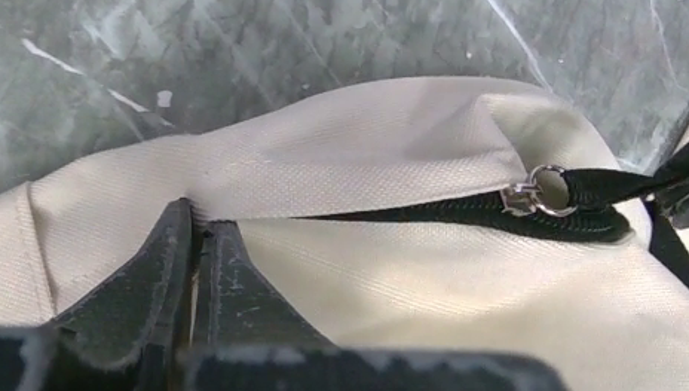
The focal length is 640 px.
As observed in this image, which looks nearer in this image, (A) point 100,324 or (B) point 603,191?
(A) point 100,324

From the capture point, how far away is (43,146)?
24.6 centimetres

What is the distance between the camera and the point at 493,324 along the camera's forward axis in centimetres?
19.9

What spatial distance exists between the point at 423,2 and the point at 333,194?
171 mm

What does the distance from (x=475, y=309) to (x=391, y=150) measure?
61mm

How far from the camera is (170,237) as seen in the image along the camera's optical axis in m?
0.115

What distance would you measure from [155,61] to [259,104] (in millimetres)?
48

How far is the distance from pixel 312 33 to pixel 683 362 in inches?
6.87

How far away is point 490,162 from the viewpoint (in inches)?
6.05

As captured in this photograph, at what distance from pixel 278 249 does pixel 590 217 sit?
0.076m

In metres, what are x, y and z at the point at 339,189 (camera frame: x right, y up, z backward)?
(-0.002, 0.001, -0.145)

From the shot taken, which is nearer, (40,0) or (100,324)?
(100,324)

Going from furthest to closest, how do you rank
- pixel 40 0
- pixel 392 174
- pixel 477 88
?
pixel 40 0
pixel 477 88
pixel 392 174

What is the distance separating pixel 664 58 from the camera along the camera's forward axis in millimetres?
323

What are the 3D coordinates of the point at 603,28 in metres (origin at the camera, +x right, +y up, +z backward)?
(0.117, 0.077, -0.313)

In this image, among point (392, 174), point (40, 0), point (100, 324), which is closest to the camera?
point (100, 324)

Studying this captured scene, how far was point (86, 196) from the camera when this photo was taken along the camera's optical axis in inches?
6.78

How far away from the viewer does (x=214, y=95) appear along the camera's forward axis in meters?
0.265

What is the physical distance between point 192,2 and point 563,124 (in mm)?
153

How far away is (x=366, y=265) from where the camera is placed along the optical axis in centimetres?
18.2

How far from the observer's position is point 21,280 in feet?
0.542

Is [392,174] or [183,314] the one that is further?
[392,174]

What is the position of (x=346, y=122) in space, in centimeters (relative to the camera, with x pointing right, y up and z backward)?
(0.0, 2.0, -17.4)
